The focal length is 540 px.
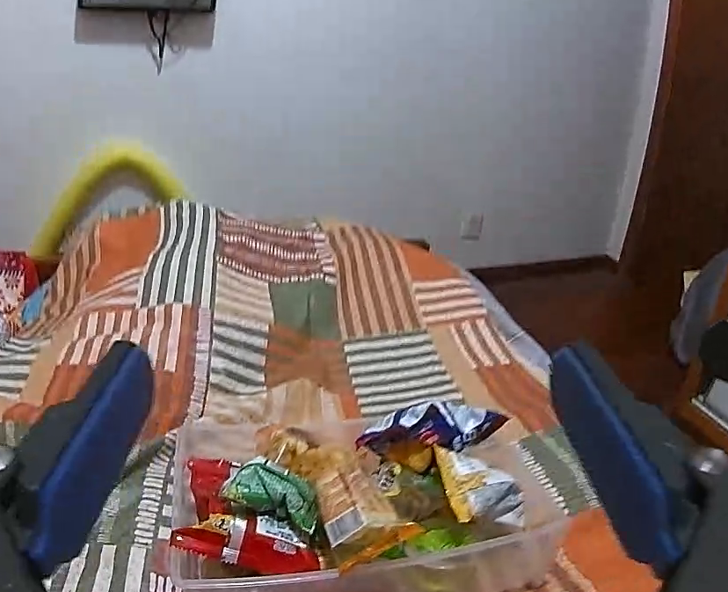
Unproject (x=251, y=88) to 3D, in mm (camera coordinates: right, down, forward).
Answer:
(-336, -610, 1499)

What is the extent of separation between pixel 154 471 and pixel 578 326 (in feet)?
6.046

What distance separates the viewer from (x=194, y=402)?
58.0 cm

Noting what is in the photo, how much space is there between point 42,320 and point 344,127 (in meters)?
1.204

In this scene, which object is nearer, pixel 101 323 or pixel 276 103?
pixel 101 323

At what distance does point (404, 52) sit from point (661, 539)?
1.750 metres

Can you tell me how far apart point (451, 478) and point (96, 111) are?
4.743 ft

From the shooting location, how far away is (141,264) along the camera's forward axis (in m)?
0.740

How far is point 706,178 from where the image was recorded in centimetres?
182.8

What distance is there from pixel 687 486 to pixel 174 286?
687mm

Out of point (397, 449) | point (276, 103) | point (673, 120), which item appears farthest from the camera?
point (673, 120)

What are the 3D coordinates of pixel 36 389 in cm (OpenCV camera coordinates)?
(-36.6, 12.1, 52.8)

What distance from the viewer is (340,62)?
1557 millimetres

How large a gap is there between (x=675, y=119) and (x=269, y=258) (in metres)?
1.950

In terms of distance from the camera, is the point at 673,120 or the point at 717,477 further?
the point at 673,120

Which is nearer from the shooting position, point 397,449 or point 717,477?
point 717,477

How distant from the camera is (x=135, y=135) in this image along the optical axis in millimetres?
1436

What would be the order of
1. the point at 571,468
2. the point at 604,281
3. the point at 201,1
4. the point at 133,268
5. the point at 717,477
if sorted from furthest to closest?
the point at 604,281 > the point at 201,1 > the point at 133,268 > the point at 571,468 > the point at 717,477

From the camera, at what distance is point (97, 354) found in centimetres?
58.3

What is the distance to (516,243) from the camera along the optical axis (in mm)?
2199

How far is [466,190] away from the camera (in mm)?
1973

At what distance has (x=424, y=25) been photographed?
5.225 ft

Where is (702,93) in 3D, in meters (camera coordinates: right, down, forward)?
(1.394, -0.756, 1.772)
